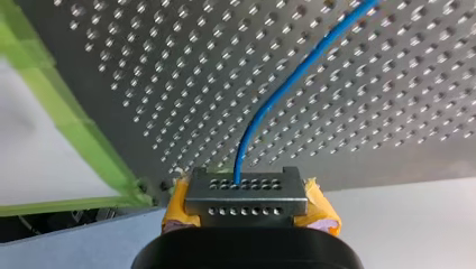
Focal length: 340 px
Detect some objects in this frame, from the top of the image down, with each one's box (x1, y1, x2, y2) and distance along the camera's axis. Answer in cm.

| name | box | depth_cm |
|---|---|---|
| perforated metal sheet | [18, 0, 476, 189] | 30.3 |
| green tape | [0, 0, 152, 215] | 28.3 |

